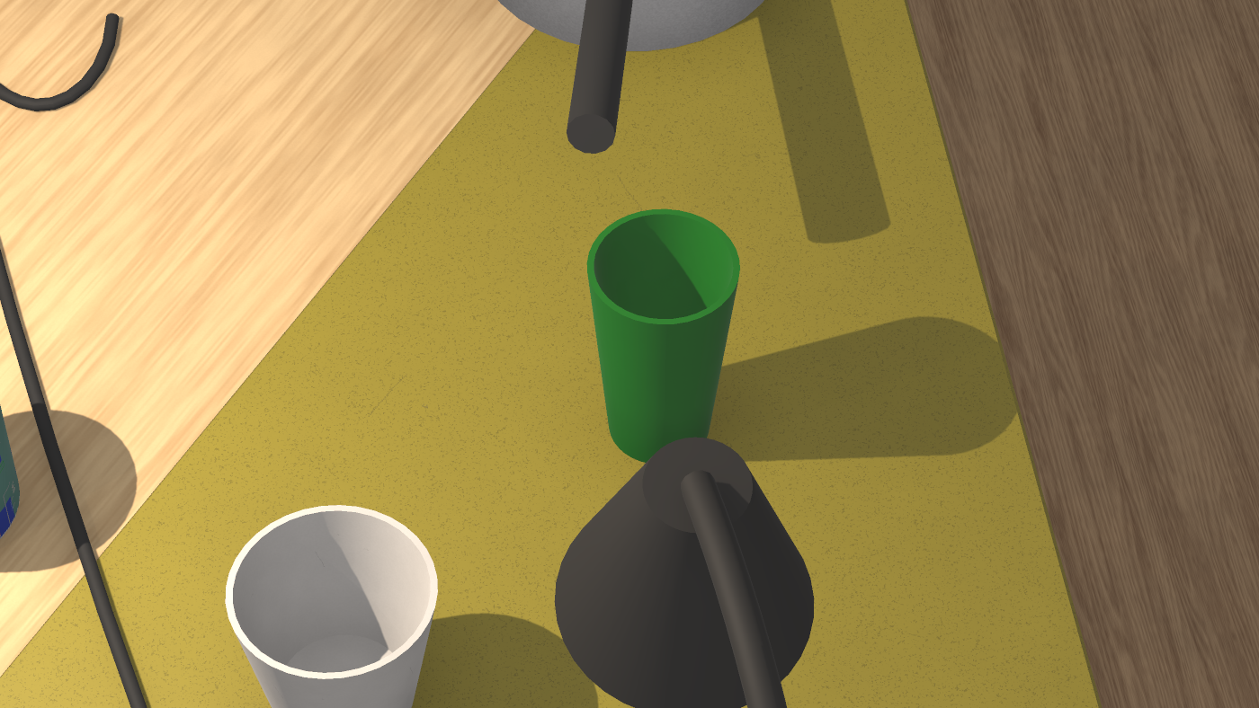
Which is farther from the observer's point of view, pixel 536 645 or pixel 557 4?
pixel 557 4

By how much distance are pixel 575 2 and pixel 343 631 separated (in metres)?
0.379

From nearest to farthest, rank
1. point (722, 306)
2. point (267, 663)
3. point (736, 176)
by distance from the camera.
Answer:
point (267, 663), point (722, 306), point (736, 176)

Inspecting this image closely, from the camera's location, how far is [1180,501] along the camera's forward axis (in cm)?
256.6

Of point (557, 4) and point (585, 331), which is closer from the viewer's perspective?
point (585, 331)

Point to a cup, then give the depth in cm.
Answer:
[661, 355], 134.7 cm

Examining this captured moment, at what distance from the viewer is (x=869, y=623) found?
1.366 meters

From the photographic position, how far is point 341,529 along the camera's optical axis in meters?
1.313

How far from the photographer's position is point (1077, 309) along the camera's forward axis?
106.19 inches

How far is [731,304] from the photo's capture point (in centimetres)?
134.9

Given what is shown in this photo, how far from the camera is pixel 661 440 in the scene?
1.404m

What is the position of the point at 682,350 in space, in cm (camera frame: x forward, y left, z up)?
(134.6, -2.3, 0.1)

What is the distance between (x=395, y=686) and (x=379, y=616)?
63 mm

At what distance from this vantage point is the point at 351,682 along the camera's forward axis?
1.259 meters

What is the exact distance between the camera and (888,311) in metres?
1.480

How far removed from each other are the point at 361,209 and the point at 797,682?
340mm

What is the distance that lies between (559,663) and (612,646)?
18.8 centimetres

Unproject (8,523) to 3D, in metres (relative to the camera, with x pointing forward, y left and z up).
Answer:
(1.386, 0.276, -0.075)
